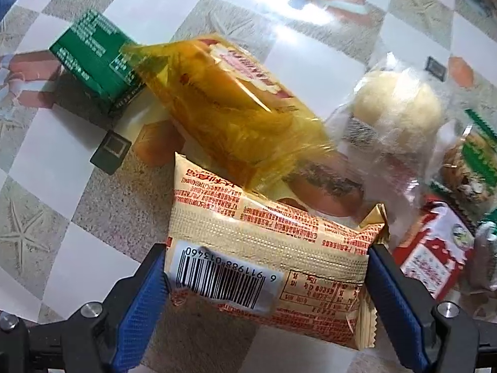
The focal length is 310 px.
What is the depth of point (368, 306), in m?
0.114
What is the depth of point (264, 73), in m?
0.146
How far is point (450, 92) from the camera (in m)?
0.214
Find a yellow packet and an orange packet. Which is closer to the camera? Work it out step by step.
Yellow packet: at (235, 109), depth ≈ 13.8 cm
Orange packet: at (277, 265), depth ≈ 10.6 cm
Depths: 10.6 < 13.8
Closer to the camera: orange packet
